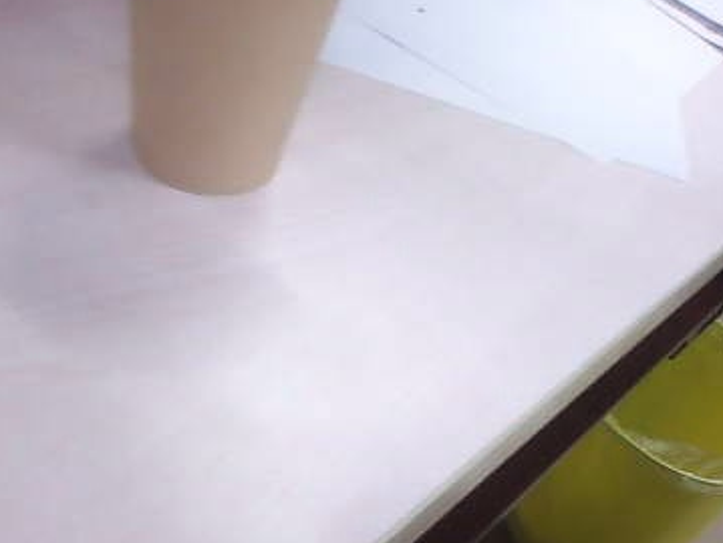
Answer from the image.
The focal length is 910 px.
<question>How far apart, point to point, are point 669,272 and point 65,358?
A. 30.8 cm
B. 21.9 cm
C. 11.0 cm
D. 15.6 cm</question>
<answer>B</answer>
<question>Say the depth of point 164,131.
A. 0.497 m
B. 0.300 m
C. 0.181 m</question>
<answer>B</answer>
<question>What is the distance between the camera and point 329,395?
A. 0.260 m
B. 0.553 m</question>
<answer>A</answer>
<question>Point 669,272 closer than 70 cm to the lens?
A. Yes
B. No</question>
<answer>A</answer>
